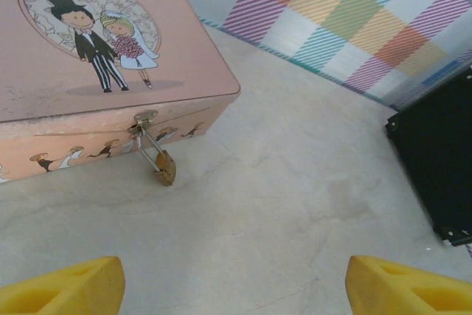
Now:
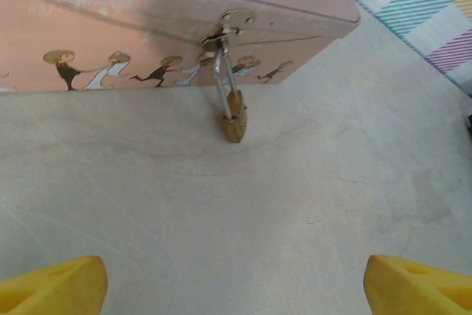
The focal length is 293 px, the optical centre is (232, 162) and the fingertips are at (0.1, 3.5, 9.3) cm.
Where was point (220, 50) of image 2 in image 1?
[140, 132]
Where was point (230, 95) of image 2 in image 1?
[159, 155]
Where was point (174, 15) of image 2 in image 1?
[103, 123]
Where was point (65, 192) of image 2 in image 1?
[51, 237]
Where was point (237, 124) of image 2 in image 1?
[165, 174]
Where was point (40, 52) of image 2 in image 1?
[27, 157]
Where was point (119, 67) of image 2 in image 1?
[78, 153]
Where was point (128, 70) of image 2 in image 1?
[84, 153]
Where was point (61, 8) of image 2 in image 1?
[38, 136]
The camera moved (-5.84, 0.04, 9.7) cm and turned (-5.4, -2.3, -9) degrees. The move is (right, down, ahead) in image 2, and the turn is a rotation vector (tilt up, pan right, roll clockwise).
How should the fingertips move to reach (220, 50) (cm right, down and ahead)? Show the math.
Same point in image 1: (140, 132)
Lens distortion: small
Corrected for the turn = (140, 132) rotated by (5.4, 2.3, 9) degrees = (159, 91)
Parallax in x = 159 - 220 = -61 px
Pixels from centre = 159 - 232 = -73 px
Depth = (focal length × move right - pixels from centre × move ahead) / parallax = (293 × (-5.84) - (-73) × 9.7) / (-61) = (-1711.12 - (-708.1)) / (-61) = -1003.02 / (-61) = 16.4 cm
Right of the camera = (x - centre x) × depth / focal length = (220 - 232) × 16.4 / 293 = -0.7 cm
Down from the camera = (y - centre y) × depth / focal length = (50 - 162) × 16.4 / 293 = -6.3 cm
From the fingertips = (right, down, depth) - fingertips = (-0.7, -6.3, 16.4) - (0.1, 3.5, 9.3) = (-0.8, -9.8, 7.1) cm
If I closed now, would that point be between the fingertips? no
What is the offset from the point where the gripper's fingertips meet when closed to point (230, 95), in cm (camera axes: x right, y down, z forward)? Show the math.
Same point in image 1: (159, 155)
Lens distortion: small
Corrected for the turn = (159, 155) rotated by (5.4, 2.3, 9) degrees = (175, 117)
Parallax in x = 175 - 230 = -55 px
Pixels from centre = 175 - 232 = -57 px
Depth = (focal length × move right - pixels from centre × move ahead) / parallax = (293 × (-5.84) - (-57) × 9.7) / (-55) = (-1711.12 - (-552.9)) / (-55) = -1158.22 / (-55) = 21.1 cm
Right of the camera = (x - centre x) × depth / focal length = (230 - 232) × 21.1 / 293 = -0.1 cm
Down from the camera = (y - centre y) × depth / focal length = (95 - 162) × 21.1 / 293 = -4.8 cm
From the fingertips = (right, down, depth) - fingertips = (-0.1, -4.8, 21.1) - (0.1, 3.5, 9.3) = (-0.2, -8.3, 11.8) cm
If I closed now, would that point be between the fingertips? no
